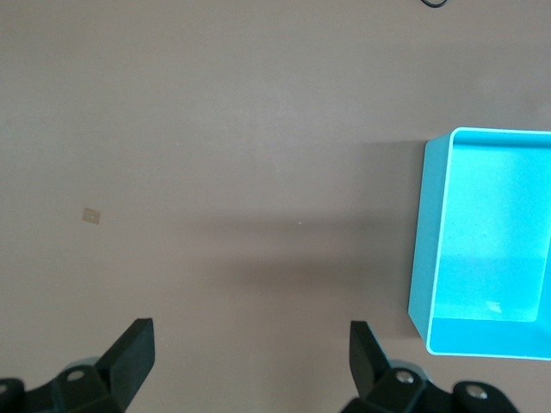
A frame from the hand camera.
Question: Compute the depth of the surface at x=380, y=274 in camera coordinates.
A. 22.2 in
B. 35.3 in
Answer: A

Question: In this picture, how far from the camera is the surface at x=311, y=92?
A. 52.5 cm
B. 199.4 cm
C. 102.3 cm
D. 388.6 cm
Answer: A

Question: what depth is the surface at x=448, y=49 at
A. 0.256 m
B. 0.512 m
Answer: B

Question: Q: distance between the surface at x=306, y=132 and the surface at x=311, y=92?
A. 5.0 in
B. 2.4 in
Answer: B

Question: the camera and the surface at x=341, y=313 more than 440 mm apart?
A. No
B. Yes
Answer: B

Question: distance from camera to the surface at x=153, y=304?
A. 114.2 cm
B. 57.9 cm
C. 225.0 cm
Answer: B

